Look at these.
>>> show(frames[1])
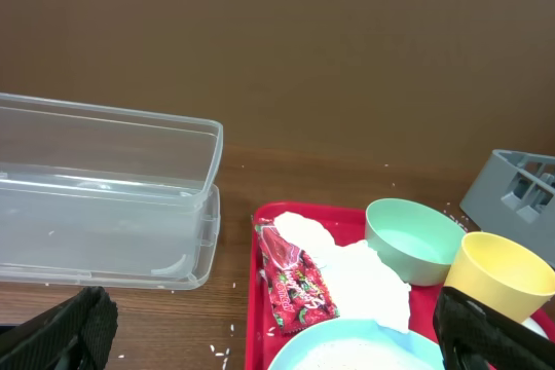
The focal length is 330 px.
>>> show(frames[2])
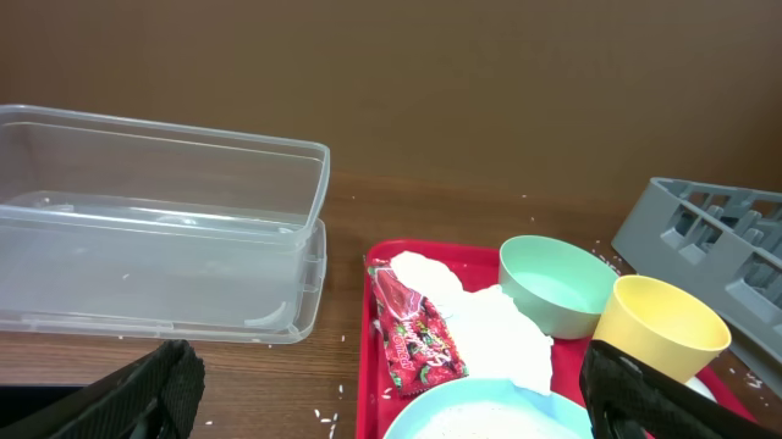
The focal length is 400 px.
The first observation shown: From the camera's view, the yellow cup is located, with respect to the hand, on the right.
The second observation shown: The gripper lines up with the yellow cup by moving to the right.
